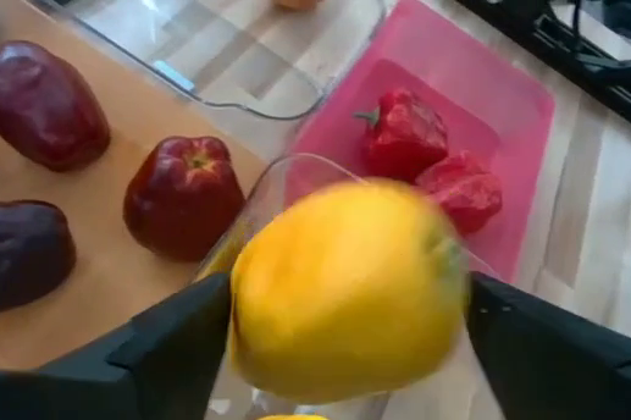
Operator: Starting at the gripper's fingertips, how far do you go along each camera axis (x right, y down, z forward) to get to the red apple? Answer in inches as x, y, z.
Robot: (-3.4, -1.3, 4.4)
